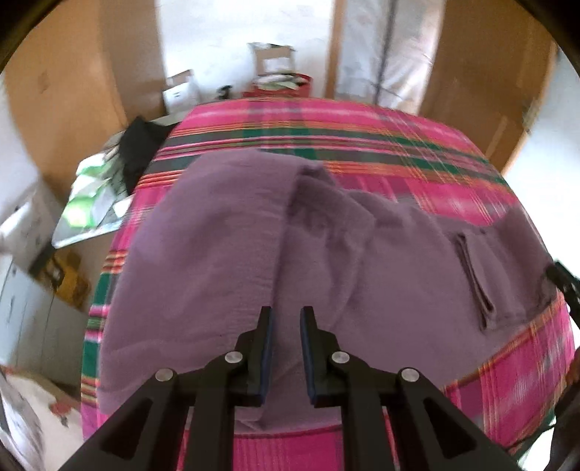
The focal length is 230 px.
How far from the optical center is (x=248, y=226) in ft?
0.52

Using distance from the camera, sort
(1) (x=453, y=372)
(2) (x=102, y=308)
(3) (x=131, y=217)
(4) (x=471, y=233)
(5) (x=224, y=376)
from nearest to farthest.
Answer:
(5) (x=224, y=376) < (1) (x=453, y=372) < (2) (x=102, y=308) < (4) (x=471, y=233) < (3) (x=131, y=217)

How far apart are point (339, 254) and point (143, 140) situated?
0.58 meters

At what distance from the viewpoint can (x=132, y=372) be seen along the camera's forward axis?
4.08 inches

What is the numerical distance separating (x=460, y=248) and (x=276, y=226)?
0.675ft

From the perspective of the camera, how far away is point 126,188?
1.444 feet

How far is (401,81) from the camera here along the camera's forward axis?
1290mm

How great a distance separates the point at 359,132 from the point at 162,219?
1.178 ft

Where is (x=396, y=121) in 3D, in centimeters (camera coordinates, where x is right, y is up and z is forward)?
(24.4, 26.6, 43.8)

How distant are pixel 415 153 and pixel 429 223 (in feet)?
0.68

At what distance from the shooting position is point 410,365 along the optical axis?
146 millimetres

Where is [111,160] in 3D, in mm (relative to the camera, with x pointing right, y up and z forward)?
(-514, 232, 488)

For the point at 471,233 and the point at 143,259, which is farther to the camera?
the point at 471,233

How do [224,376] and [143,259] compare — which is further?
[143,259]

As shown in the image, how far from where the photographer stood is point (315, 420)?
0.12m

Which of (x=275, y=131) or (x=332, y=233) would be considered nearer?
(x=332, y=233)

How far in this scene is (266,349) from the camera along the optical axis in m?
0.08

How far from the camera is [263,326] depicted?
9.4 cm

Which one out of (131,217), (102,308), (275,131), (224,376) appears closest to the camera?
(224,376)

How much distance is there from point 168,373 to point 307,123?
418 mm

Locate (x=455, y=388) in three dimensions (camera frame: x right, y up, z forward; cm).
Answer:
(15.3, -13.5, 13.1)

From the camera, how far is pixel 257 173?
172 mm

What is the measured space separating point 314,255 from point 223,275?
0.227ft
